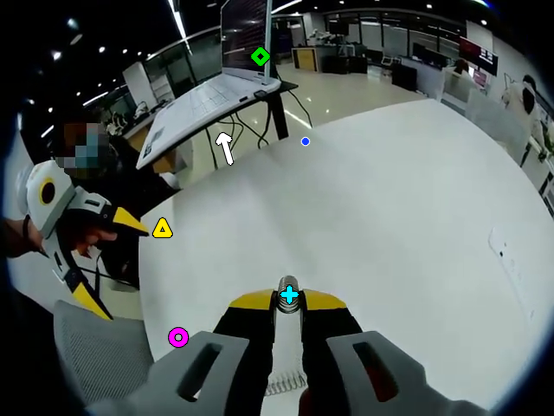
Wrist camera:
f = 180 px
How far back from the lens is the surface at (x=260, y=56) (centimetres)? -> 20.5cm.
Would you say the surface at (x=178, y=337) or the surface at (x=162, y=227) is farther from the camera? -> The more distant is the surface at (x=162, y=227).
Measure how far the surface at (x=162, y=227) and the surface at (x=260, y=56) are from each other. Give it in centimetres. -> That's roughly 35.3cm.
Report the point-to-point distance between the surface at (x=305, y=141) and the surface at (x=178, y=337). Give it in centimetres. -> roughly 43.2cm
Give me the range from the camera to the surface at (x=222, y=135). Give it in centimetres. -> It's 218.6cm away.
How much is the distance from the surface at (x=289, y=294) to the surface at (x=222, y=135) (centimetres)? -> Approximately 247.3cm.
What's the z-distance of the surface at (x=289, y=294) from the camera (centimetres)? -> Roughly 11.4cm from the viewpoint.
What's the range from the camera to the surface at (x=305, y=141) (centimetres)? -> About 38.0cm from the camera.
